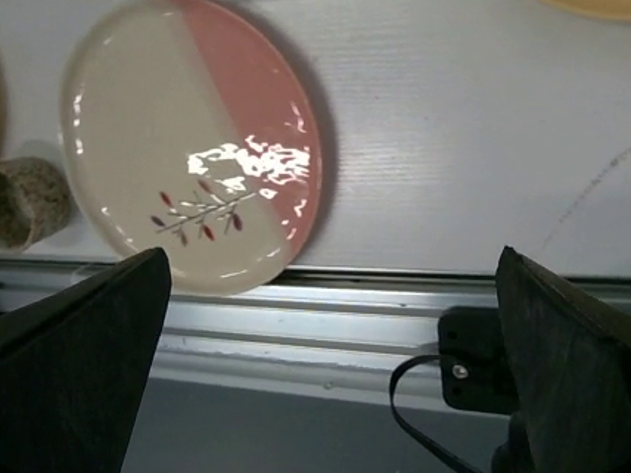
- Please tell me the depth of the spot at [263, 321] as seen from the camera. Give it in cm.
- 43.7 cm
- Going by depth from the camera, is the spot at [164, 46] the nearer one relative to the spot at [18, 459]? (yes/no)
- no
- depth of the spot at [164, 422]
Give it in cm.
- 51.4 cm
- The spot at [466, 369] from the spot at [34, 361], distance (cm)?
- 32.0 cm
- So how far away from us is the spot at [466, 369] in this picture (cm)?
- 37.3 cm
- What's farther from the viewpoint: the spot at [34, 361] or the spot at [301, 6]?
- the spot at [301, 6]
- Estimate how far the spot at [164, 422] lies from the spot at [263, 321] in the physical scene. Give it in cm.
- 15.2 cm
